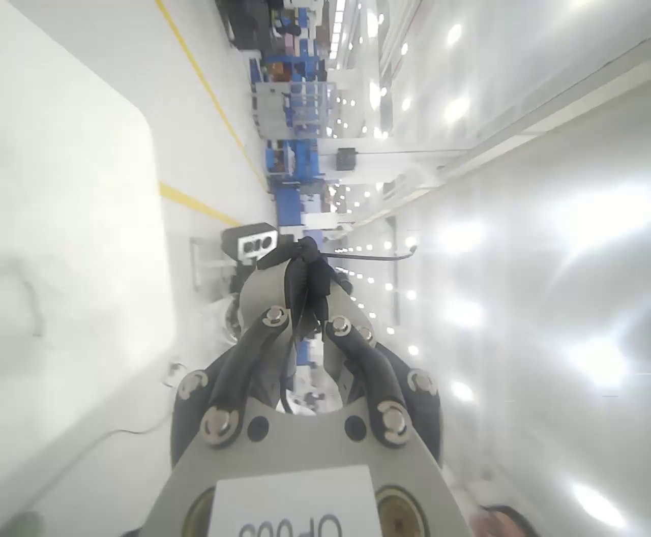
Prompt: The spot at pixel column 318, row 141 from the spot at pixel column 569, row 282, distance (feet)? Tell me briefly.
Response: The distance is about 18.6 ft.

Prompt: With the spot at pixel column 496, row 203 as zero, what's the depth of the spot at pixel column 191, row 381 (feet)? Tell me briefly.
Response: Close to -14.5 ft.

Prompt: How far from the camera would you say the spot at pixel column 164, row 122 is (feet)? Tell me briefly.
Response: 5.9 ft from the camera.

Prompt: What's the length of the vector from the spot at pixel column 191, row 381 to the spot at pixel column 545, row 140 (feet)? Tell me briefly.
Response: Roughly 19.4 ft in a straight line.

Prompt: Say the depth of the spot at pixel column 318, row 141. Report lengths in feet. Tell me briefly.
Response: It's about 19.3 ft away.

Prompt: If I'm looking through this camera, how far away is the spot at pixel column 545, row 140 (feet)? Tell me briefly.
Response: Depth: 12.6 ft.

